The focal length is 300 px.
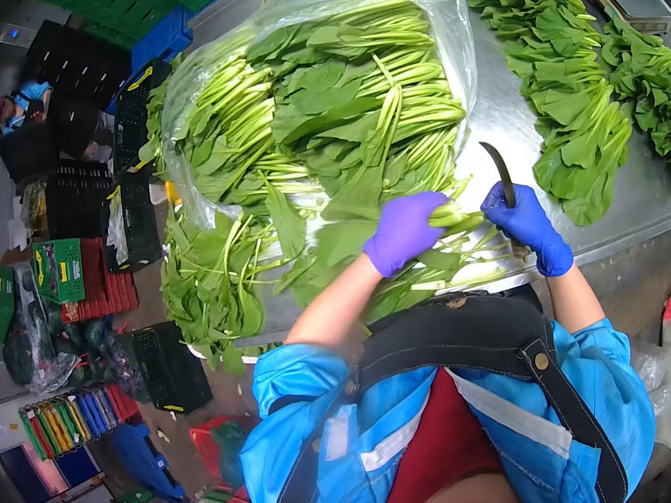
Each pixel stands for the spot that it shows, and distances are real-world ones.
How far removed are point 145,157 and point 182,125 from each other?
0.820m

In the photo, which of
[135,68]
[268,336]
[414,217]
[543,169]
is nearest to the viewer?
[414,217]

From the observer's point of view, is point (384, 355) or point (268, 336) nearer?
point (384, 355)

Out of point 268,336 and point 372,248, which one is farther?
point 268,336

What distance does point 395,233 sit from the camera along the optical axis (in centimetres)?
35.5

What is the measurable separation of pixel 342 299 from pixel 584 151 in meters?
0.492

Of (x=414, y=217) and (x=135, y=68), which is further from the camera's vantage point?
(x=135, y=68)

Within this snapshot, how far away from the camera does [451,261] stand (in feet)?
1.570

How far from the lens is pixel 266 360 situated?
12.97 inches

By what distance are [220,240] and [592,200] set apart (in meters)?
0.769

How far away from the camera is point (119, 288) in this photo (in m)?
1.824

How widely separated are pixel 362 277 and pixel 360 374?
12.5 centimetres

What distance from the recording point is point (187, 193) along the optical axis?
1.937 feet

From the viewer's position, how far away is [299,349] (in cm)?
33.0

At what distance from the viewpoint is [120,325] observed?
2246 millimetres

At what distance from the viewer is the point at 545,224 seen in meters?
0.308

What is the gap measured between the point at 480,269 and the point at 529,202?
20.5cm

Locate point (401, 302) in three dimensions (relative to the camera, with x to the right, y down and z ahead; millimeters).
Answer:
(116, 90, 504)

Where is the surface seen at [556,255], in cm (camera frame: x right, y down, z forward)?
(27.8, 0.3, 29.5)

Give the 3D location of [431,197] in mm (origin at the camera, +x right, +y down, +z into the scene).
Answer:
(124, -70, 364)

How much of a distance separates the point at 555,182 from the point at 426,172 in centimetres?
25.8

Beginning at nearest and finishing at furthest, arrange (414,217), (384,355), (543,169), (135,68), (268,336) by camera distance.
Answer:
(384,355) → (414,217) → (543,169) → (268,336) → (135,68)

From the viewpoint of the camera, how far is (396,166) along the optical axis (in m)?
0.486
